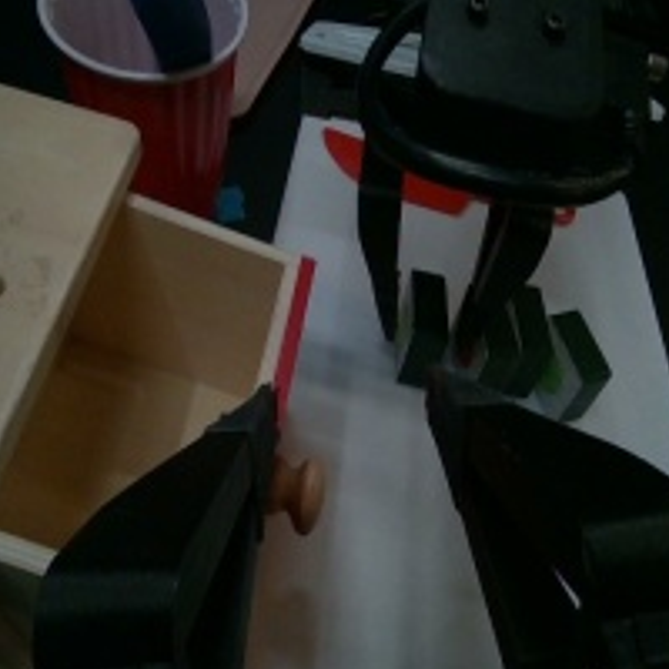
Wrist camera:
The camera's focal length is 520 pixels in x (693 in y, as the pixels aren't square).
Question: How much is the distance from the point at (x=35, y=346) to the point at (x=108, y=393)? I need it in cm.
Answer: about 10.0 cm

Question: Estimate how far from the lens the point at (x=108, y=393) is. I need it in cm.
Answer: about 24.2 cm

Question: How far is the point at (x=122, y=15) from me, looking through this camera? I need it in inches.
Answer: about 10.3 in

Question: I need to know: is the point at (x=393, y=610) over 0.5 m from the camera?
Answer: no

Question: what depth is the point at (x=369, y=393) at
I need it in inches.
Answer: about 10.9 in

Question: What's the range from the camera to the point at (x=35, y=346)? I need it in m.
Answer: about 0.146 m

